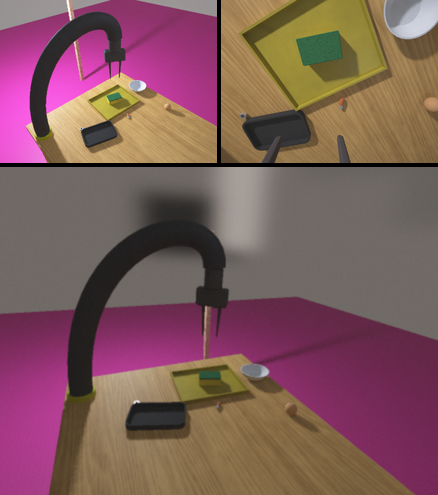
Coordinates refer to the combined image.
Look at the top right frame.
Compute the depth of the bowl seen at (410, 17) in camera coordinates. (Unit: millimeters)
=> 257 millimeters from the camera.
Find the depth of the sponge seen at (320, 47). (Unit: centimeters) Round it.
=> Approximately 25 centimeters.
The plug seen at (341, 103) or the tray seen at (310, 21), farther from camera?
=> The plug is further away.
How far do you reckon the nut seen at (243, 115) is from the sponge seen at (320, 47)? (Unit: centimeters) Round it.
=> I'd say 28 centimeters.
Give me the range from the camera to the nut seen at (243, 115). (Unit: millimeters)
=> It's 335 millimeters away.
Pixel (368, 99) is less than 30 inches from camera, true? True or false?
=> True.
